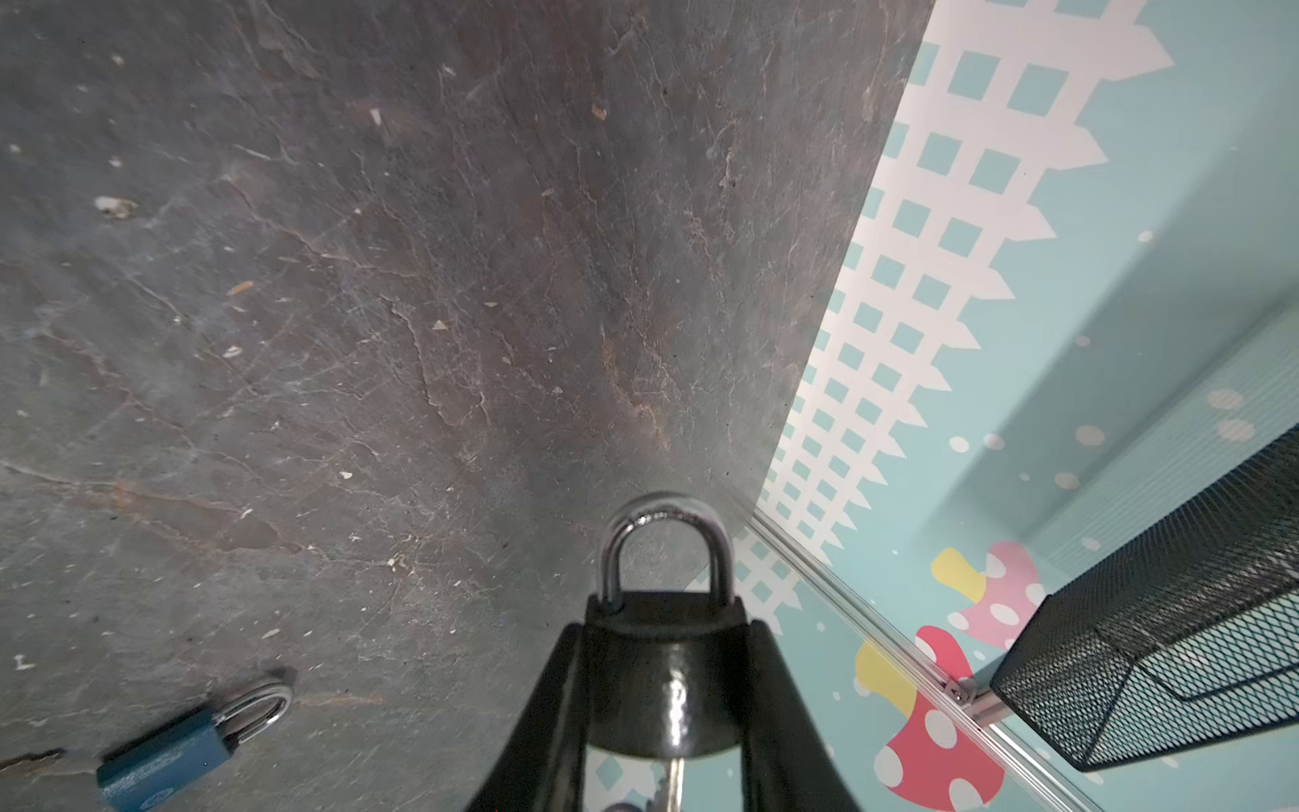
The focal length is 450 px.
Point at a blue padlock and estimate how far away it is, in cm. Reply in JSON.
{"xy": [142, 776], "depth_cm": 19.4}
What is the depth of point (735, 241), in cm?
33.1
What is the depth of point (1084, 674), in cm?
44.8
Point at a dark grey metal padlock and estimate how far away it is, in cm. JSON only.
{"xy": [665, 641], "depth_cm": 8.2}
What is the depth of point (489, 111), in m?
0.167
